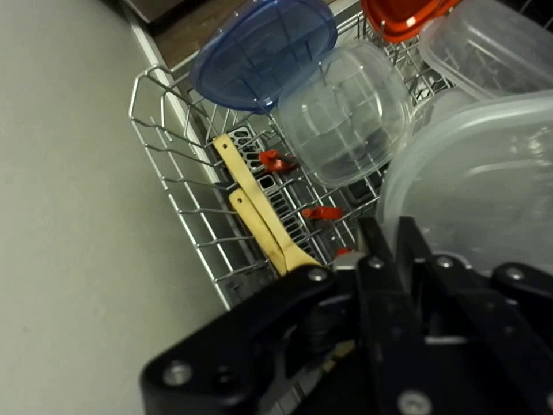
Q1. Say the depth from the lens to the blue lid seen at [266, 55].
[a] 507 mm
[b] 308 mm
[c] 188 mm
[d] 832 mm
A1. a

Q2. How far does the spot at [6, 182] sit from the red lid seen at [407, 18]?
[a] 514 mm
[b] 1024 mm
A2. a

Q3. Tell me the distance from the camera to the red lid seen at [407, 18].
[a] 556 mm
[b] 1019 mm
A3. a

